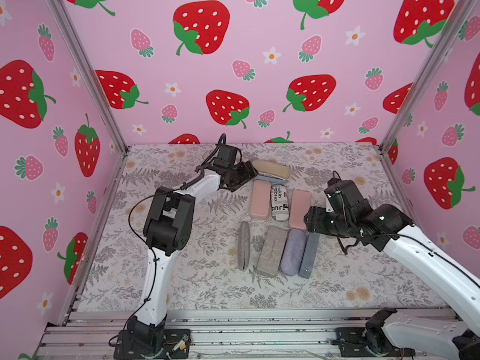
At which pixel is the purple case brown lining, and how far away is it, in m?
(295, 246), 0.903 m
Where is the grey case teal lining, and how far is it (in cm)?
(269, 257), 87.8 cm
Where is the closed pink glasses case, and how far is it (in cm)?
(260, 194), 106.2 cm
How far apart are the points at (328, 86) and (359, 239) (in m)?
0.69
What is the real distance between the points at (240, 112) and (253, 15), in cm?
37.0
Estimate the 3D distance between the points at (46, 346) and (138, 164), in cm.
67.3
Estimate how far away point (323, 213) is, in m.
0.70
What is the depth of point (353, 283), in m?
0.86
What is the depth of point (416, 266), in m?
0.48
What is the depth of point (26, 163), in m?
0.71
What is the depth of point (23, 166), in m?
0.70
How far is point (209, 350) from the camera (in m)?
0.75
